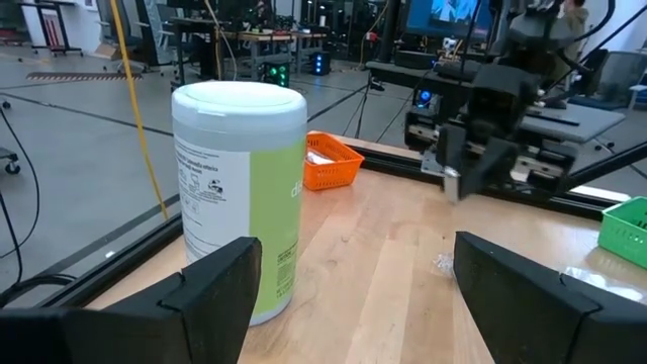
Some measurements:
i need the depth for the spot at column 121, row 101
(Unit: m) 3.810 m
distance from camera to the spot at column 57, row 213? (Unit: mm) 1818 mm
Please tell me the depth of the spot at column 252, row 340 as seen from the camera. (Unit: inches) 12.1 in
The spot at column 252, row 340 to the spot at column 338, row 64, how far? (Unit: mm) 5616 mm
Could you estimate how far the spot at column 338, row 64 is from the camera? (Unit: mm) 5477 mm
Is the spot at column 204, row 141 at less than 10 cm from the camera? nope
